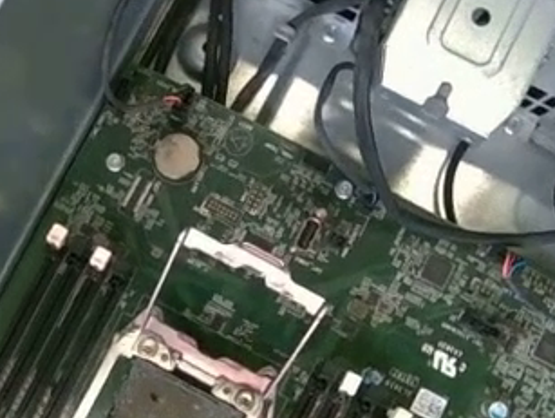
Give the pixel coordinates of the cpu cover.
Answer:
[241, 295]

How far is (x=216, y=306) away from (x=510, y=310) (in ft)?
0.417

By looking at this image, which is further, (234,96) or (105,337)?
(234,96)

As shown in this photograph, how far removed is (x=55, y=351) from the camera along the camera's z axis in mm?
294

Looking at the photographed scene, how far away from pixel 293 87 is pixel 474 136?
0.113 m

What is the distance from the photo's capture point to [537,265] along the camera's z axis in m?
0.323

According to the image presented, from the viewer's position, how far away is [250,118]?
1.098ft

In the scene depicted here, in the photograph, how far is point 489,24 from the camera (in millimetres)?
247

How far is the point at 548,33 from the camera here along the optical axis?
0.814 ft

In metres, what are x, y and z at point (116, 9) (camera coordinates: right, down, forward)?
(-0.062, -0.077, 0.277)

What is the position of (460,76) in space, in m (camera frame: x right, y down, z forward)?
(0.059, -0.043, 0.243)

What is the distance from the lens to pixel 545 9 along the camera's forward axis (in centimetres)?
24.9

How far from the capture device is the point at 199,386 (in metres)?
0.298

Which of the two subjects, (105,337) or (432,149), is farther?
(432,149)

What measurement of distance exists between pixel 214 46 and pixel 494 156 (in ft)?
0.451

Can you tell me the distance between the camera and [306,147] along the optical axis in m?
0.320

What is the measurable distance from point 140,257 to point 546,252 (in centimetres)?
18.1

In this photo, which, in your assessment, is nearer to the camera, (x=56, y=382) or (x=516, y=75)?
(x=516, y=75)
